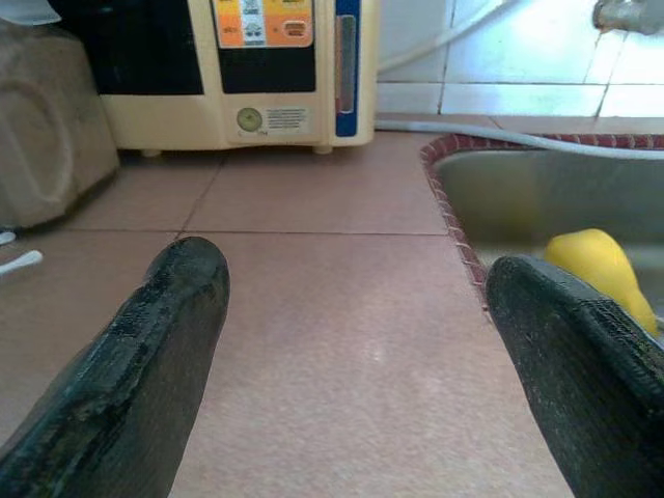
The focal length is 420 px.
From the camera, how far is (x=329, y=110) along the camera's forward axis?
0.333 metres

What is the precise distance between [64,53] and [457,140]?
0.349 m

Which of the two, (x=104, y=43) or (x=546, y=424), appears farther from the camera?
(x=104, y=43)

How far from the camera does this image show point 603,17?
43.8 centimetres

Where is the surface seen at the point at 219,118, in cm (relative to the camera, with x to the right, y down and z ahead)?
(-9.2, -10.4, 33.0)

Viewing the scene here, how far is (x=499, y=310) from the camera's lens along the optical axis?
0.098 m

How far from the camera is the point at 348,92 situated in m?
0.329

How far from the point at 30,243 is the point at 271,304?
0.562 ft

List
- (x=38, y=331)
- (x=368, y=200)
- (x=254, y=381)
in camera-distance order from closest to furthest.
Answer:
1. (x=254, y=381)
2. (x=38, y=331)
3. (x=368, y=200)

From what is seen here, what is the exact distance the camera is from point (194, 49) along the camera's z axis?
301 mm

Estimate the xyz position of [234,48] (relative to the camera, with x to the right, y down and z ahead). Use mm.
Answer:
(-73, -147, 302)

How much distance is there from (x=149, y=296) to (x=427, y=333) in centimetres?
15.9

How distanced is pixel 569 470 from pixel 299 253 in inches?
8.06

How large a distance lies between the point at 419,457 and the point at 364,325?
0.236 feet

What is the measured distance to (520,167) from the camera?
442 mm

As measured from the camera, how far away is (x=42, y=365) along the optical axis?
0.618 ft

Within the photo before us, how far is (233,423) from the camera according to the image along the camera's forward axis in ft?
0.542

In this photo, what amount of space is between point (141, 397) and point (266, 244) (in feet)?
0.702

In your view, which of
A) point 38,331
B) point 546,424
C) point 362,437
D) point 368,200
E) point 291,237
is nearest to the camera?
point 546,424

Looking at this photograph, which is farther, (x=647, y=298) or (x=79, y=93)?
(x=647, y=298)

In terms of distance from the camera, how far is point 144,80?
0.313 m

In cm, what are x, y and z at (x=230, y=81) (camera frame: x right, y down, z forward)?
(-7.9, -12.8, 31.5)

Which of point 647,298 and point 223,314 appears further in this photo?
point 647,298
